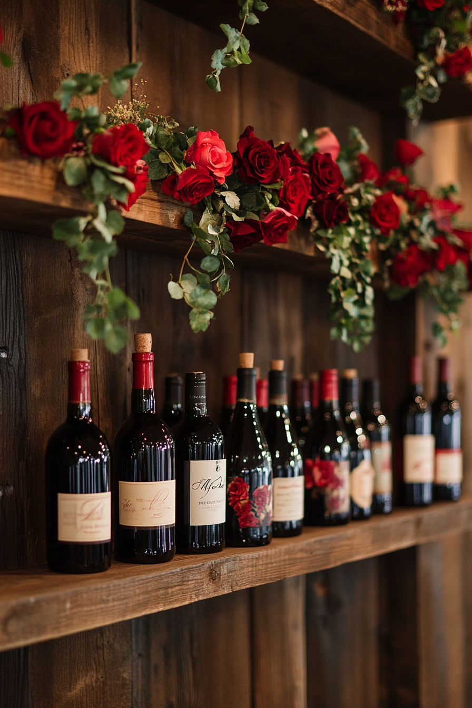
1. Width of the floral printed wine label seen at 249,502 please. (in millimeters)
Probably around 89 millimeters.
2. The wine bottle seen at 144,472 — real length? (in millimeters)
I'd say 313 millimeters.
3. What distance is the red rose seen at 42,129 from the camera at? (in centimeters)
It's about 136.4 centimeters away.
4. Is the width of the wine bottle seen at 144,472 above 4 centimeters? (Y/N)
Y
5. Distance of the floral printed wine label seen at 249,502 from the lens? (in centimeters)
Around 170.0 centimeters.
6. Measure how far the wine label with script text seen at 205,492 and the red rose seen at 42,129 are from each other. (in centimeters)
Roughly 56.4 centimeters.
